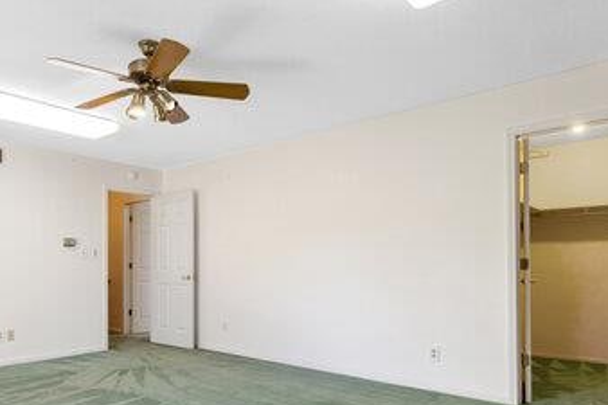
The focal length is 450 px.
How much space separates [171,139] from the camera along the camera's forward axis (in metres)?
4.99

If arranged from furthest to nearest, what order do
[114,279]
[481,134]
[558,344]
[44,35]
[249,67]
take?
[114,279], [558,344], [481,134], [249,67], [44,35]

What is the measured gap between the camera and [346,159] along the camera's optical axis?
4887 mm

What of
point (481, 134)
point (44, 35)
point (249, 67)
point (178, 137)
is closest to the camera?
point (44, 35)

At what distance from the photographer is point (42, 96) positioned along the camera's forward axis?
3.51 m

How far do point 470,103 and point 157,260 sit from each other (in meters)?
4.37

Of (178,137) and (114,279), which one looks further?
(114,279)

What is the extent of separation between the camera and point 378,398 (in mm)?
3760

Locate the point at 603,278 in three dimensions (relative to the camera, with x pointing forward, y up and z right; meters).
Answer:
(5.81, -0.92, 3.29)

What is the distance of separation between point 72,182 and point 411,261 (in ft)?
13.2

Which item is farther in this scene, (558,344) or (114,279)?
(114,279)

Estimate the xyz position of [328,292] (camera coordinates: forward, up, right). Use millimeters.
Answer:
(4814, -968, 225)

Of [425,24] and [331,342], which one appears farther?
[331,342]

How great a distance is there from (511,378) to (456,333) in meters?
0.51

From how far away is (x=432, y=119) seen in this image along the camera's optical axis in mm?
4435

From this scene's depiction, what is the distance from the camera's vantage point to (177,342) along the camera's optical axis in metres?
5.87

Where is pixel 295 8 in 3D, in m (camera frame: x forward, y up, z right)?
(2.67, 1.04, -0.08)

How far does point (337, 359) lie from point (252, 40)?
3186 mm

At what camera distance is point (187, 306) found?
19.3 feet

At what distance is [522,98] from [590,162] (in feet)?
8.03

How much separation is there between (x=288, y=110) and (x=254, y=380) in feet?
8.39

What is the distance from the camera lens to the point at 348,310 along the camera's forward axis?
4.67 meters

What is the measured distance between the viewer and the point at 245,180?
18.6 feet
